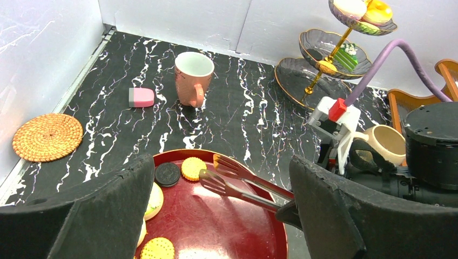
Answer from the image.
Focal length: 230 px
<question>What's the forward offset of the red tray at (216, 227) from the fingertips along the tool axis?
a) 7.5 centimeters
b) 4.3 centimeters</question>
<answer>b</answer>
<question>how much do we shift the wrist sideways to center the fingers on the red tray</question>
<answer>1.1 centimeters to the left.</answer>
<question>How big is the sideways gap from the hand to the black cookie at (167, 172), and which way?
a) 10.0 centimeters to the right
b) 10.0 centimeters to the left</question>
<answer>b</answer>
<question>Identify whether the yellow cookie at (193, 164) is left or right of the gripper in the image.
a) left
b) right</question>
<answer>a</answer>
<question>remaining TCP advance to the black cookie at (167, 172)?
a) 22.4 centimeters
b) 12.8 centimeters
c) 7.3 centimeters
d) 4.2 centimeters</question>
<answer>b</answer>
